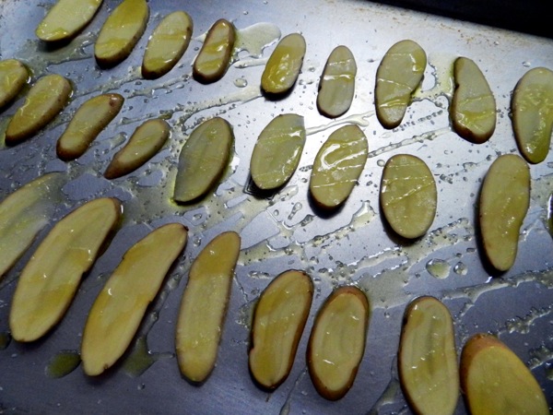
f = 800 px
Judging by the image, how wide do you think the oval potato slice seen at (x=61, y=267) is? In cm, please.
~2.7 cm.
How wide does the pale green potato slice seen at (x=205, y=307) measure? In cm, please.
~2.3 cm.
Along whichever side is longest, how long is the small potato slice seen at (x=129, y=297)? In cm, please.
~8.7 cm.
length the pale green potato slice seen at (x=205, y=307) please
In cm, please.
~7.5 cm.
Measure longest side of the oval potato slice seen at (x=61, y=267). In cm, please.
~8.6 cm.
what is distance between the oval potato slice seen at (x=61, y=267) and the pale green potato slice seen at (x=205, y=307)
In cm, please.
~7.9 cm.
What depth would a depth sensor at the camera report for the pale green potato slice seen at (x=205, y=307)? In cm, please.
~39.8 cm.
